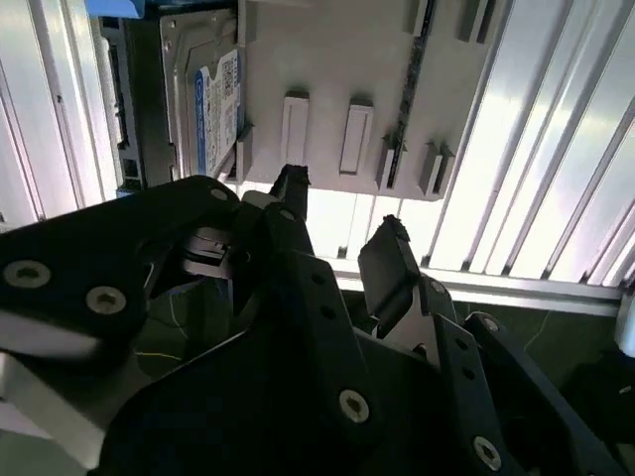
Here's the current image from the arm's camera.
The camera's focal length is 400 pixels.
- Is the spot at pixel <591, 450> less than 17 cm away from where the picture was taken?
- Yep.
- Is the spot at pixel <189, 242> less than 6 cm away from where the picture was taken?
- Nope.
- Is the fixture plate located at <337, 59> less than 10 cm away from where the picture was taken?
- Nope.
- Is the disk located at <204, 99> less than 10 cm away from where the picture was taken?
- Nope.
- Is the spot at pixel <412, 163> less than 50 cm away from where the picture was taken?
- Yep.
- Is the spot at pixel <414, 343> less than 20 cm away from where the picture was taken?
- Yep.
